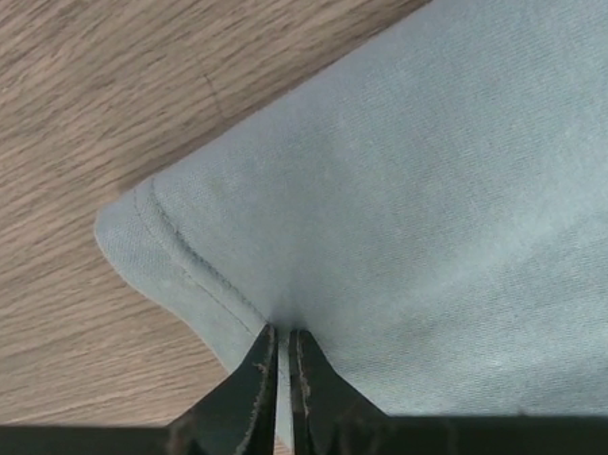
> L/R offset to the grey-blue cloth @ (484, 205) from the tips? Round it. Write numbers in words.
Five centimetres right
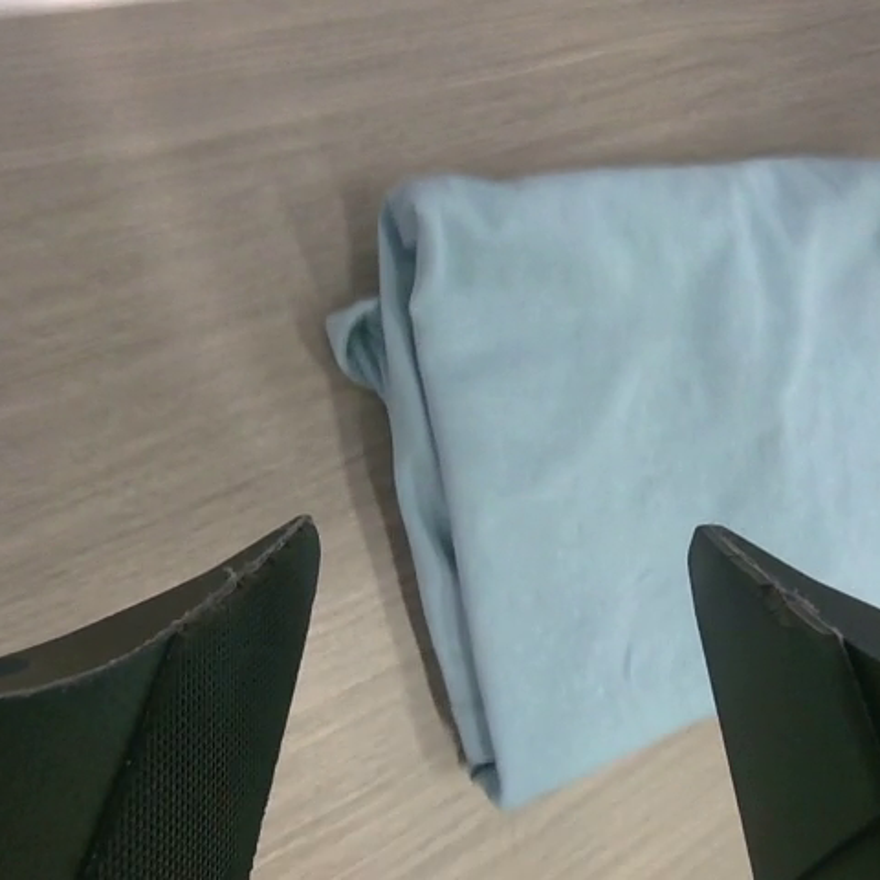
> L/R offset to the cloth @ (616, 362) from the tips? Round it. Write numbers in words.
Four centimetres right
